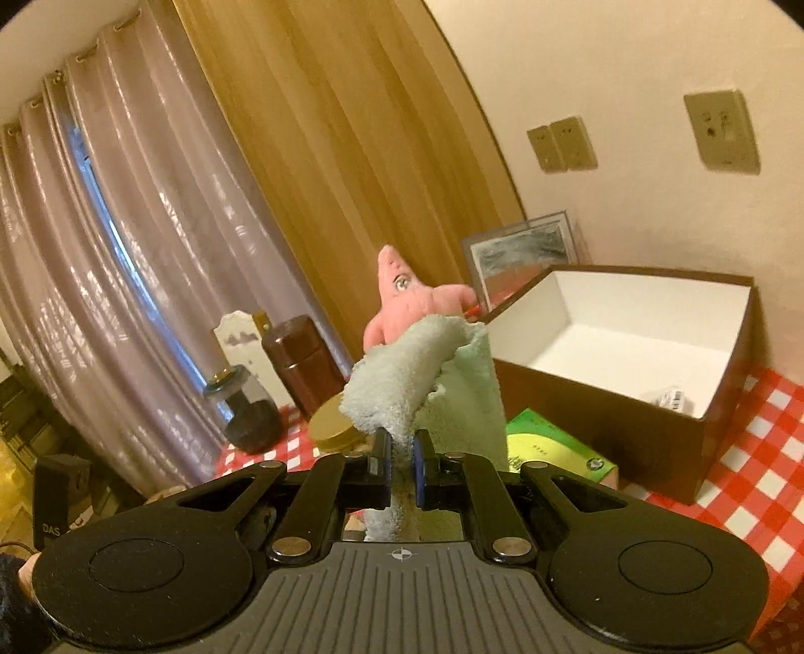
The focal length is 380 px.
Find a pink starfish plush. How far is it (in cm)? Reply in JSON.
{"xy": [408, 301], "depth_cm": 68.3}
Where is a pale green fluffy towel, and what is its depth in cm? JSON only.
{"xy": [465, 403], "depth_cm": 15.1}
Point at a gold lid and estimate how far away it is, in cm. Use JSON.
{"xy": [330, 430], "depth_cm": 41.4}
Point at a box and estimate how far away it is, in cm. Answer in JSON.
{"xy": [587, 343], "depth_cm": 54.4}
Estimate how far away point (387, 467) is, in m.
0.10
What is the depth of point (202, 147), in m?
1.28
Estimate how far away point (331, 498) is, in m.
0.08
